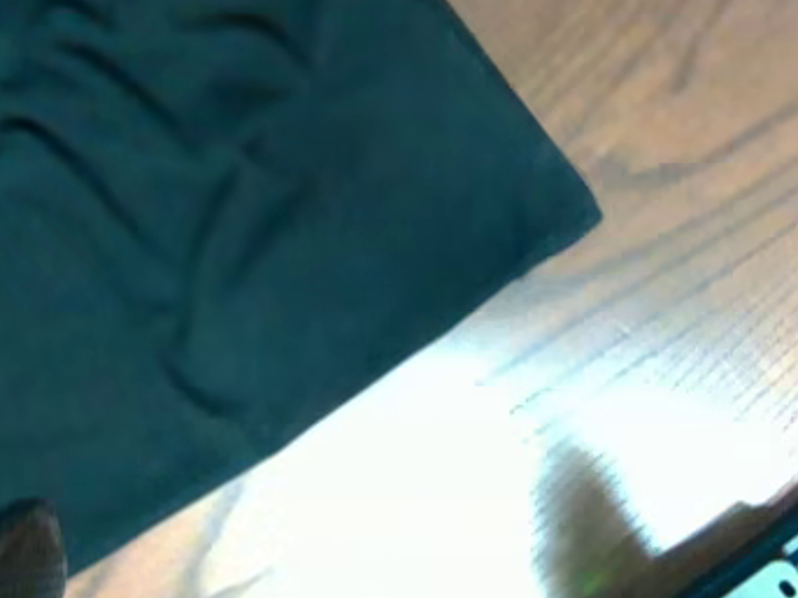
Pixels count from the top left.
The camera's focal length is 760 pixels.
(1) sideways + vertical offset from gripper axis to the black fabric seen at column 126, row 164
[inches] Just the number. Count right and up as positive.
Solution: [-5.8, -1.1]
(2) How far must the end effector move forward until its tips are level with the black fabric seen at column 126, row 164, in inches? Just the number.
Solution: 10.9
